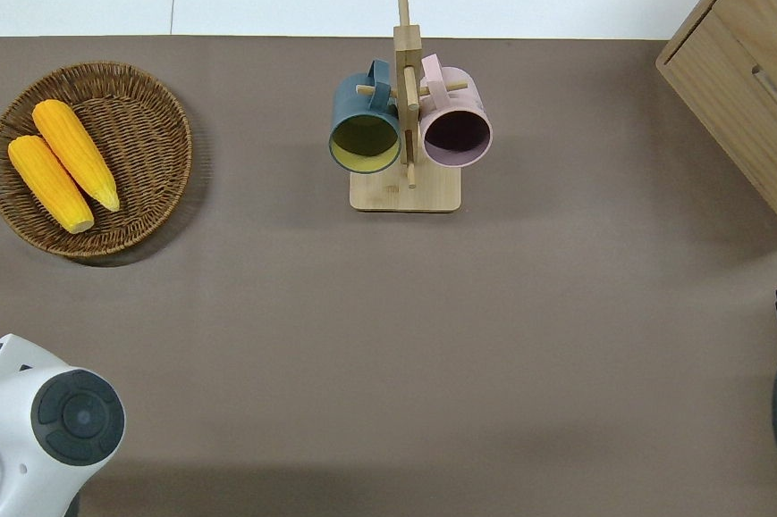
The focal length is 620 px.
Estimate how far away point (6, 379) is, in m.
0.460
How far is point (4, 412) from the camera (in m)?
0.423
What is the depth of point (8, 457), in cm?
41.8
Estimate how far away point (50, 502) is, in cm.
42.2
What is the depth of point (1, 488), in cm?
41.2
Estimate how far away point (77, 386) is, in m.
0.444
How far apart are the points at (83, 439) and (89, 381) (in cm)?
4.3
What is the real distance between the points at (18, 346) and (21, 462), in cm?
18.3
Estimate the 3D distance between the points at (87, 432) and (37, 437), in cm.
3.2
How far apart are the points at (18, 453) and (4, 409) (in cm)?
3.3
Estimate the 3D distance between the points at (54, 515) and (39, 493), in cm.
2.4
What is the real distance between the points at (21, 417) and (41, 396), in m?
0.017
